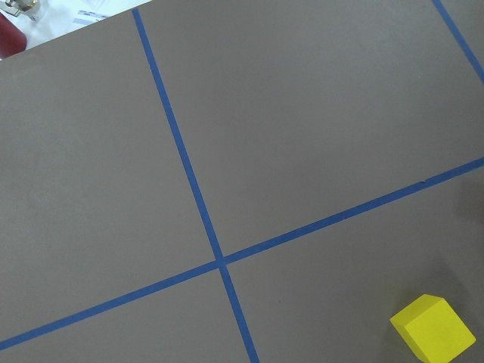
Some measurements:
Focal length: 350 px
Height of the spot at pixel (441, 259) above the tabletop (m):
0.00
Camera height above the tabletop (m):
0.44
